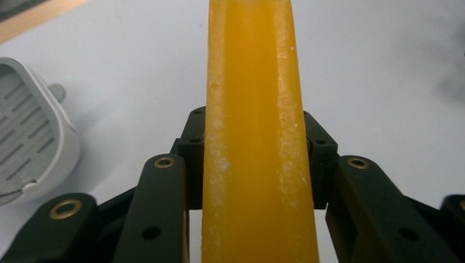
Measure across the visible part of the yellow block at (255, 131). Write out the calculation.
Physical size ≈ 3.2 cm
Edge pixels: (205, 131), (304, 131)
Size in pixels = 304 - 205 = 99 px
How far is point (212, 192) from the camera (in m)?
0.07
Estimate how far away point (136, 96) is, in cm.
25.0
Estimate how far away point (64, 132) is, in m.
0.18
